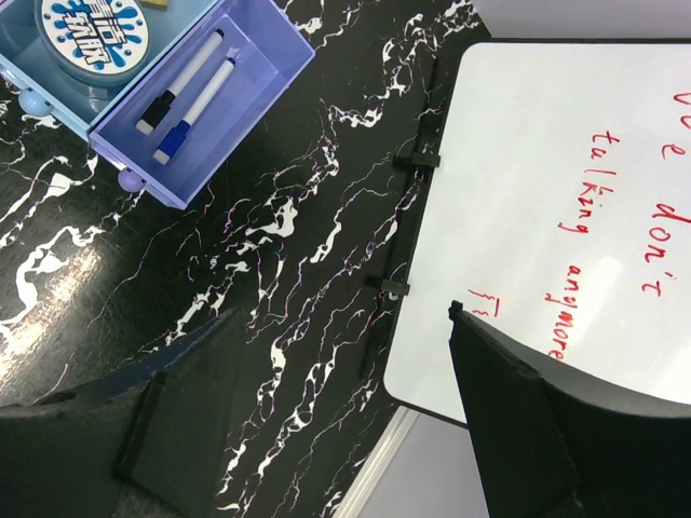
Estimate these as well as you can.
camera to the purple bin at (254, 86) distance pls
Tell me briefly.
Roughly 387 millimetres from the viewpoint.

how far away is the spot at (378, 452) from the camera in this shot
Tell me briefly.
Depth: 517 millimetres.

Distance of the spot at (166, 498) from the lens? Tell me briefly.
Approximately 88 millimetres.

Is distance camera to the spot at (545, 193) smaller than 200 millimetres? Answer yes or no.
No

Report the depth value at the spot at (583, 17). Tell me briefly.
It's roughly 448 millimetres from the lens.

